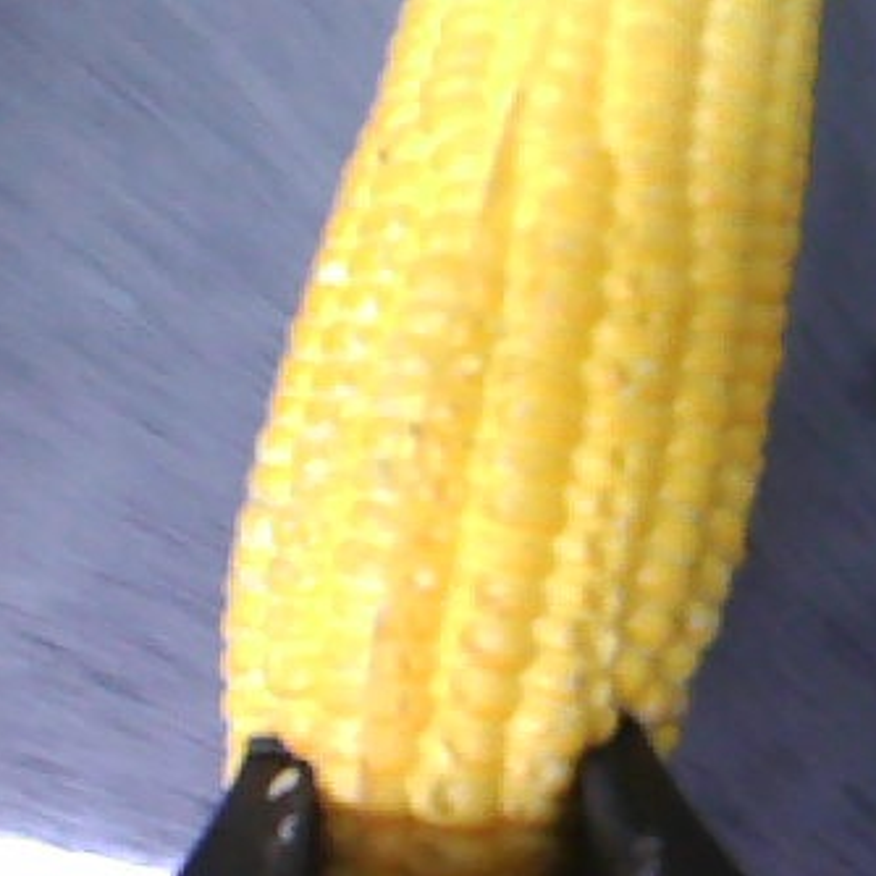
how far to the corn at column 499, row 489 from gripper tips in each direction
(in cm)
Shift 0.6 centimetres to the right, 3.4 centimetres up and 0.4 centimetres back.

